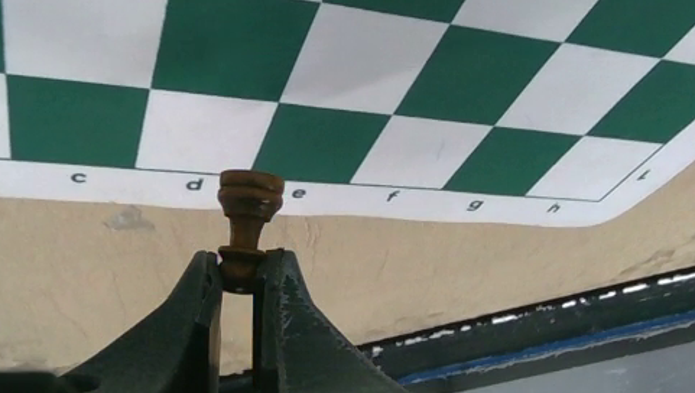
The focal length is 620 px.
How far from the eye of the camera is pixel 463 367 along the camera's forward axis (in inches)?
16.05

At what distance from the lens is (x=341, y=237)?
256 mm

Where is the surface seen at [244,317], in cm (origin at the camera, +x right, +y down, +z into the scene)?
(-1.7, 2.0, 10.3)

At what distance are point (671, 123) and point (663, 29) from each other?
2.07 inches

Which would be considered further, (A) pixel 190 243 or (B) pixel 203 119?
(A) pixel 190 243

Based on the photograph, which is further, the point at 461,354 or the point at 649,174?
the point at 461,354

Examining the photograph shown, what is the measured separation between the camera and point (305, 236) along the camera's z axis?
25.1 cm

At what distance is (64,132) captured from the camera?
172 millimetres

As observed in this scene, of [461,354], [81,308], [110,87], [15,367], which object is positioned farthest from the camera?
[461,354]

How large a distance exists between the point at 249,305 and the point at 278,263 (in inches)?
1.00

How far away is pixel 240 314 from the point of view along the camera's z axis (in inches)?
4.03

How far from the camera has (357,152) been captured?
207mm

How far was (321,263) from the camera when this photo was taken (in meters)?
0.273

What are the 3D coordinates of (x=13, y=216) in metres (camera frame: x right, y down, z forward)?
(-0.115, 0.007, 0.203)

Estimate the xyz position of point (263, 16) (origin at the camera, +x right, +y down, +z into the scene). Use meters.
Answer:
(-0.021, -0.045, 0.152)

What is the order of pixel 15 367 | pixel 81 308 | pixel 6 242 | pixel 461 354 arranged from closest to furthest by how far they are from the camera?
1. pixel 6 242
2. pixel 81 308
3. pixel 15 367
4. pixel 461 354

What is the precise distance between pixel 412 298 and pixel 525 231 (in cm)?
7.2

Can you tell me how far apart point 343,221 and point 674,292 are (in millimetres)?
230

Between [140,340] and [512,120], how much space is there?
15.3 centimetres

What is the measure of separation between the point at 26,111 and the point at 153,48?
0.043 m

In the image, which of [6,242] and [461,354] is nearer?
[6,242]

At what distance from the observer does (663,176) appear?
0.854 ft

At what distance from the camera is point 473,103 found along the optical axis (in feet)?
0.648
